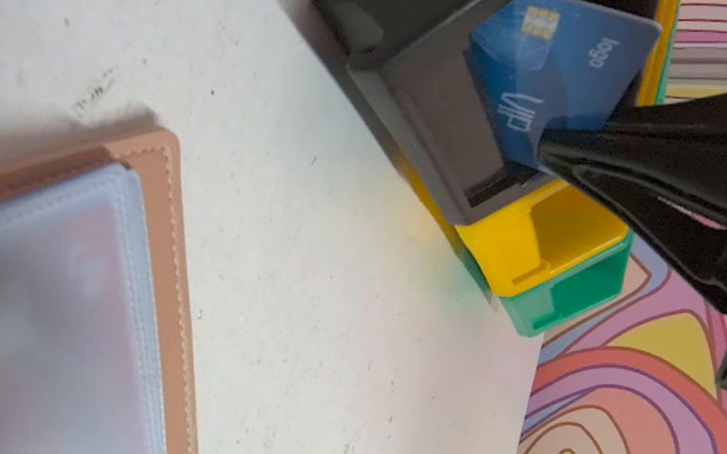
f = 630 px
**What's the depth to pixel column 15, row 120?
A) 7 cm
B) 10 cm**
B

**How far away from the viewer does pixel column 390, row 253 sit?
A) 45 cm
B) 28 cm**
B

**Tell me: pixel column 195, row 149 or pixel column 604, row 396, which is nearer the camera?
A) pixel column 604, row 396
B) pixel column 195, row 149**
B

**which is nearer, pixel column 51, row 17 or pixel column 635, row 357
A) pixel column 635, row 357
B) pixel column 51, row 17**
B

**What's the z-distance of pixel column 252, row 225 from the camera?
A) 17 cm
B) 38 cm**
A

